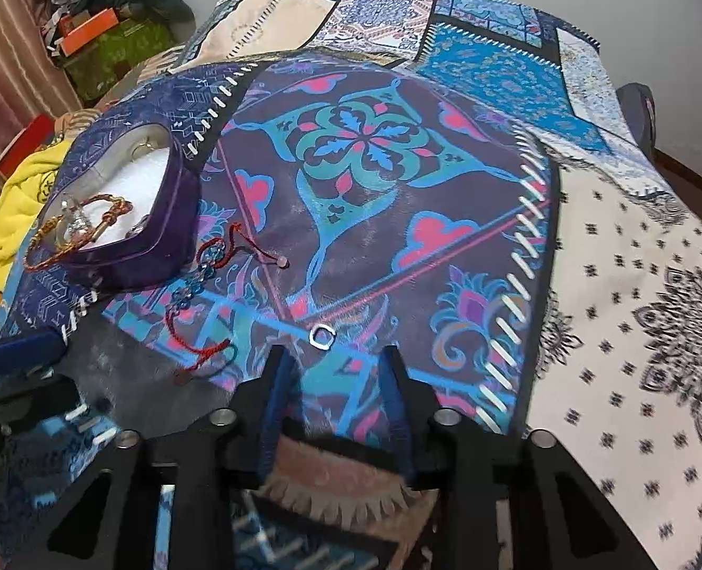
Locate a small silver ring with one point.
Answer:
(322, 336)

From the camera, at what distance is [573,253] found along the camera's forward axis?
0.130 metres

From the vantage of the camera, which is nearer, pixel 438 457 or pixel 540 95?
pixel 438 457

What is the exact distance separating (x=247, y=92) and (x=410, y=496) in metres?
0.238

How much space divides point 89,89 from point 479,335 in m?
1.869

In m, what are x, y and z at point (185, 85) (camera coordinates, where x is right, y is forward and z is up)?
(-0.124, 0.190, 0.152)

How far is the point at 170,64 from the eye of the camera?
2.255 ft

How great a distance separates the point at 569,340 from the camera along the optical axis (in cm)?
12.3

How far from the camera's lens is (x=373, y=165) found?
0.146 m

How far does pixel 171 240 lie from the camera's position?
0.130 m

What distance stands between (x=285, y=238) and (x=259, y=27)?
1.582 ft

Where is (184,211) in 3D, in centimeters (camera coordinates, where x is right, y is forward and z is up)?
(-8.0, 14.1, 3.6)

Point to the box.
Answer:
[150,222]

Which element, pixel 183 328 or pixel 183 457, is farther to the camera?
pixel 183 328

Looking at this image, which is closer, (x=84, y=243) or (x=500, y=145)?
(x=84, y=243)

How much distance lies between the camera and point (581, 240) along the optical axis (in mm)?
131

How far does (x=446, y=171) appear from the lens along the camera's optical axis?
143 millimetres

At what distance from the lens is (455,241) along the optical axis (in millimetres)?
136

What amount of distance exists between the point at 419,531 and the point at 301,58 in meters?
0.302
